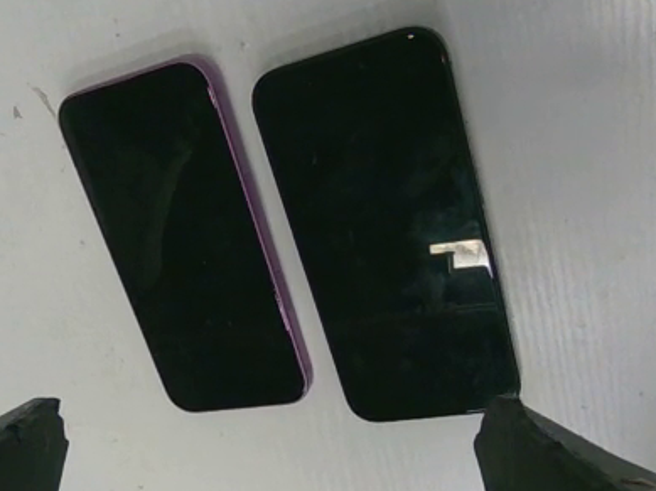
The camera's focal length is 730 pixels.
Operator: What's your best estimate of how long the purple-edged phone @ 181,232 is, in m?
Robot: 0.145 metres
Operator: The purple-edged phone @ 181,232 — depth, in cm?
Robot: 29.9 centimetres
